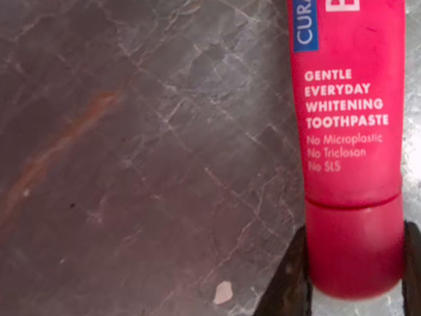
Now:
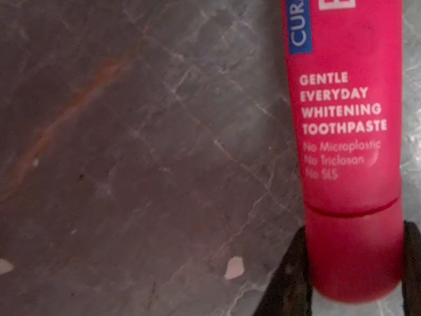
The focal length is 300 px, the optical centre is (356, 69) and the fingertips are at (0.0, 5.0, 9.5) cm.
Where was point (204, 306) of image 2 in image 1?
out of view
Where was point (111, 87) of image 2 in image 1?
[105, 117]
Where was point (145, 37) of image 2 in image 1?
[139, 70]
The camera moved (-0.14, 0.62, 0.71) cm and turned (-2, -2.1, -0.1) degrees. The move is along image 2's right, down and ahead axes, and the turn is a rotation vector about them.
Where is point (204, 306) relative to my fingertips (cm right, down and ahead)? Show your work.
Match in image 1: out of view, so can't triangulate
Depth by eye ≈ 10.8 cm
Right of the camera ≈ -5.5 cm
Down from the camera ≈ 8.0 cm
Offset = (right, down, depth) - fingertips = (-5.5, 8.0, 10.8) - (0.0, 5.0, 9.5) = (-5.5, 3.0, 1.3) cm
Between the fingers? no
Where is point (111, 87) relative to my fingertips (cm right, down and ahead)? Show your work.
Match in image 1: (105, 117)
Lens distortion: small, but non-square pixels can throw off triangulation
Depth by eye ≈ 9.9 cm
Right of the camera = (x - centre x) × depth / focal length = (111 - 356) × 9.9 / 300 = -8.1 cm
Down from the camera = (y - centre y) × depth / focal length = (87 - 69) × 9.9 / 300 = 0.6 cm
Offset = (right, down, depth) - fingertips = (-8.1, 0.6, 9.9) - (0.0, 5.0, 9.5) = (-8.1, -4.4, 0.4) cm
Between the fingers? no
